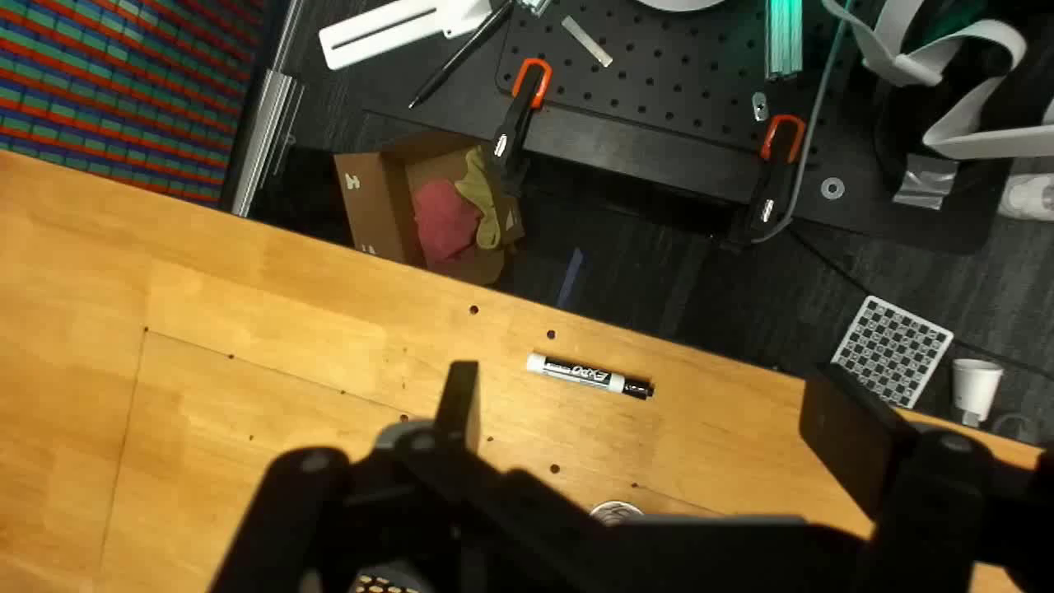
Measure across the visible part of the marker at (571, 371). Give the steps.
Physical span ≈ 12.0 cm
Edge pixels: (528, 360), (653, 392)
Apparent span = √((653 − 528)² + (392 − 360)²) = 129 px
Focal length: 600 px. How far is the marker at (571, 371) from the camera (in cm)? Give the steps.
Distance = focal length × physical span / apparent span = 600 × 12.0 / 129 = 55.8 cm
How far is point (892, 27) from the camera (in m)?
0.41
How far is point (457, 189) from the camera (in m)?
1.41
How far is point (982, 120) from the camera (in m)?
0.41
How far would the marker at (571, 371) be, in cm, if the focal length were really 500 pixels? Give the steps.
Distance = focal length × physical span / apparent span = 500 × 12.0 / 129 = 46.5 cm
